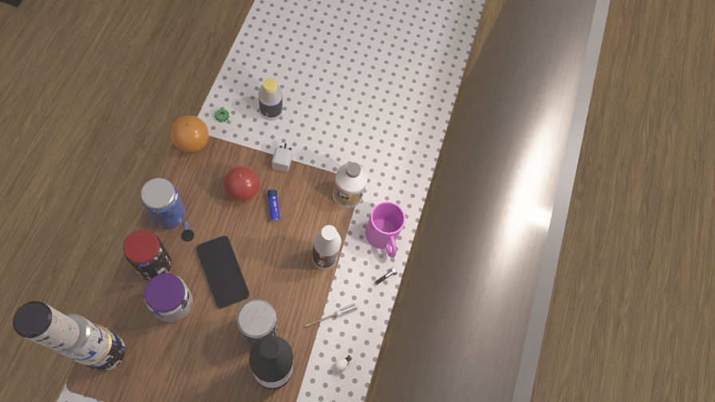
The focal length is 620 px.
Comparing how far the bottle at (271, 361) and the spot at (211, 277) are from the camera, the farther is the spot at (211, 277).
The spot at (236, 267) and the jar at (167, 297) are 17 cm apart.
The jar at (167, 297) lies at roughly 117 cm from the camera.
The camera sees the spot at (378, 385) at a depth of 208 cm.
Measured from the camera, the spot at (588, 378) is 224 cm away.
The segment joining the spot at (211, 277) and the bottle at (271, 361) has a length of 35 cm.
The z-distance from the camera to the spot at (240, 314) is 116 cm.
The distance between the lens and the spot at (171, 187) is 122 cm.
